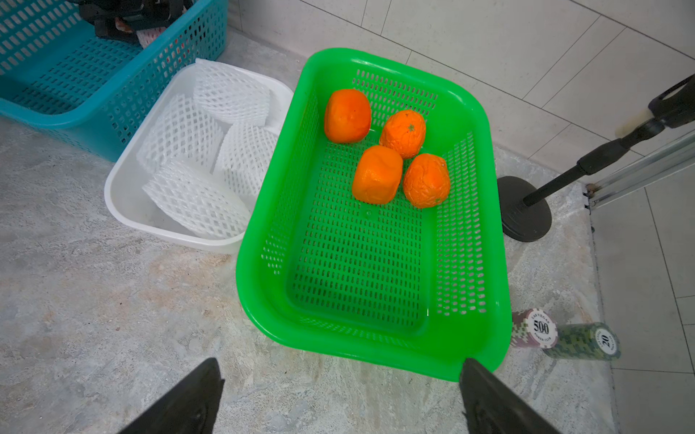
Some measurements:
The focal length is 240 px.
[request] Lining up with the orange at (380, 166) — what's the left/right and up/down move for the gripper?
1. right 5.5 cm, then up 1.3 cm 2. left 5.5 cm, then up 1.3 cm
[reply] 1
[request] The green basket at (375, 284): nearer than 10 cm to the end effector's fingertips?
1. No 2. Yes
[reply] 1
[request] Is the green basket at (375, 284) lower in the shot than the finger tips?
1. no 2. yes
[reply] 1
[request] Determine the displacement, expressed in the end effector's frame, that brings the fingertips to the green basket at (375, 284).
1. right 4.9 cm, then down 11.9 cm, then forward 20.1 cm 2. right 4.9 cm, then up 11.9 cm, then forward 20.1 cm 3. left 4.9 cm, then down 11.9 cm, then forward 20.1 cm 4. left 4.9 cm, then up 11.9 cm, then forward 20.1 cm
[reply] 1
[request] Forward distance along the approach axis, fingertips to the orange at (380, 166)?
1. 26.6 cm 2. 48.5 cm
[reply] 1
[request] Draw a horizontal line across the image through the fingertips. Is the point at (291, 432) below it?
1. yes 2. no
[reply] 1
